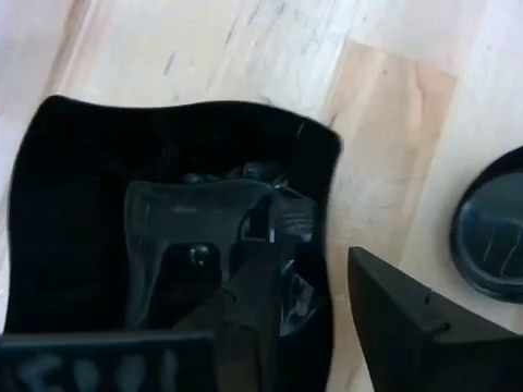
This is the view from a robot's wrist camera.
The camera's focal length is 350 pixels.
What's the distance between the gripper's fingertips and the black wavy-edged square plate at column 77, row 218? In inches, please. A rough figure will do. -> ~3 in
